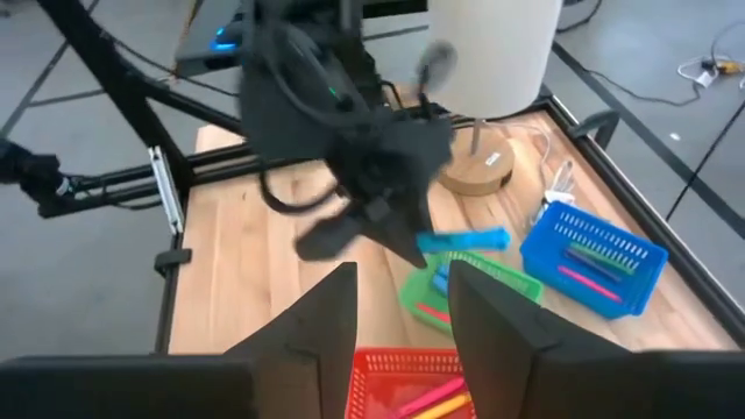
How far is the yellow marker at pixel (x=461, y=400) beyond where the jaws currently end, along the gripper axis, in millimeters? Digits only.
234
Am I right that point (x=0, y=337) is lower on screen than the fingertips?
yes
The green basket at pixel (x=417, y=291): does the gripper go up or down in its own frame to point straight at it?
down
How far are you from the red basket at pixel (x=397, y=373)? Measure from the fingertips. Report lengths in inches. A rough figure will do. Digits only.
16
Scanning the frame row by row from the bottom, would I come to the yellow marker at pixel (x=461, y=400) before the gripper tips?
yes
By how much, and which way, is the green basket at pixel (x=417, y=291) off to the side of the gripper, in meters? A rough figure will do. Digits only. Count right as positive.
0.05
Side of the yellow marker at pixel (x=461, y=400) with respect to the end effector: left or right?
right
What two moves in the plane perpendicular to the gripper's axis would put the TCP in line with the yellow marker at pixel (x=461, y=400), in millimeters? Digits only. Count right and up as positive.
[96, -302]
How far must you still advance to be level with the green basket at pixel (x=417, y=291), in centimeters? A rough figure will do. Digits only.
35
